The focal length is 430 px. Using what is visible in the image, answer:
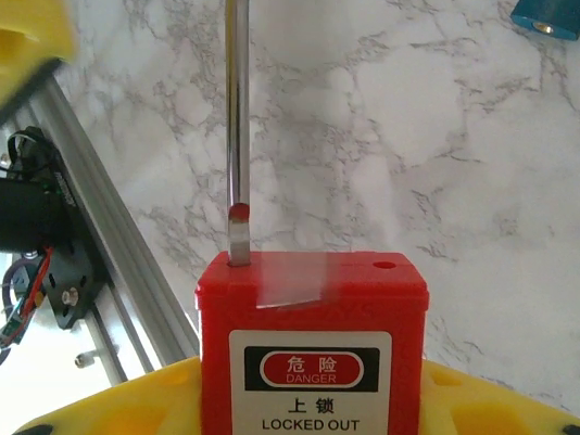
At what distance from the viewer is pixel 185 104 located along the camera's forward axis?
0.282m

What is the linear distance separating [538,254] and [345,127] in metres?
0.100

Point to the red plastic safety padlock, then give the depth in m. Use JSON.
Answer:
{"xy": [312, 355], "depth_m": 0.070}

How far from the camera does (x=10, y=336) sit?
344mm

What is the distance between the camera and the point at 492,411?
6.9 centimetres

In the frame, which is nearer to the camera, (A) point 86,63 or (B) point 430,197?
(B) point 430,197

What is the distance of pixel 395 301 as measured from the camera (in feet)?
0.222

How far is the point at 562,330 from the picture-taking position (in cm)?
14.3

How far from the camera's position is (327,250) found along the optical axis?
0.672 feet

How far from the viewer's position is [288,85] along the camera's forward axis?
229 mm

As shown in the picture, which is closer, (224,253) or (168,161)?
(224,253)

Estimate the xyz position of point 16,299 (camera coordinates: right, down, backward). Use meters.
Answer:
(-0.251, 0.076, -0.399)

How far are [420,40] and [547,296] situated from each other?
117 millimetres

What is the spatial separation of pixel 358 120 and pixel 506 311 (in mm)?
104

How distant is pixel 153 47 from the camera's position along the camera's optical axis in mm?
311

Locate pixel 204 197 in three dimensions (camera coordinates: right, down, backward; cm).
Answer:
(-5.2, -1.2, -26.3)

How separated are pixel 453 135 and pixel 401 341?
4.94 inches

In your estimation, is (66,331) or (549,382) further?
(66,331)
